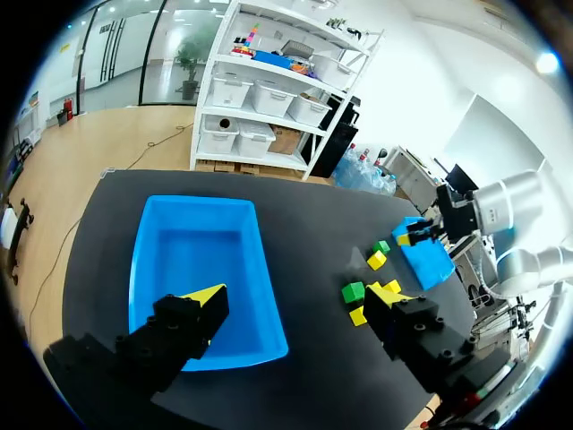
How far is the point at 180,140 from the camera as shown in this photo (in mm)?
1518

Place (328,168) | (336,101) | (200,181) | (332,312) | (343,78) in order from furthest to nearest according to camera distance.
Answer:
(328,168) → (336,101) → (343,78) → (200,181) → (332,312)

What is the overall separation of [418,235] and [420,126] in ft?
9.930

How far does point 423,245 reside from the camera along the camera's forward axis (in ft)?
1.434

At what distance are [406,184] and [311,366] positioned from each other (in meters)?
3.130

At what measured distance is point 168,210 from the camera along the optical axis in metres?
0.241

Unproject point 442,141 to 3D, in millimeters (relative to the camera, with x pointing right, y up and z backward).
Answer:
(2786, 1475, -2523)

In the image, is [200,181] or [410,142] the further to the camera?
[410,142]

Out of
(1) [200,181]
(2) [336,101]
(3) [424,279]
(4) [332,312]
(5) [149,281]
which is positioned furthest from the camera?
(2) [336,101]

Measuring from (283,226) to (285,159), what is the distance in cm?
146.6

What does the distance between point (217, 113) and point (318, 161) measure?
112.3 cm

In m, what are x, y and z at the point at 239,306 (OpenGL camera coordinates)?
(-0.080, -0.126, -0.243)

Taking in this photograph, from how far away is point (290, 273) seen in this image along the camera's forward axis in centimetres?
31.8

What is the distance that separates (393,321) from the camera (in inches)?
2.65

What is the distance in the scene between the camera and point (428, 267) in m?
0.418

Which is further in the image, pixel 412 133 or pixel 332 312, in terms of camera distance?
pixel 412 133

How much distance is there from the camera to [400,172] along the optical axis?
2.707 meters

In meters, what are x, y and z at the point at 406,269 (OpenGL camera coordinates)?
(0.319, -0.143, -0.459)

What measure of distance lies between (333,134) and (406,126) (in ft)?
5.055

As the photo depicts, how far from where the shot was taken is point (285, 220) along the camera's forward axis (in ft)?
1.300

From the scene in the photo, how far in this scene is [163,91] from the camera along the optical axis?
173.1cm

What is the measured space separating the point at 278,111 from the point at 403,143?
2233 mm

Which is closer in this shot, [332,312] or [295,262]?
[332,312]
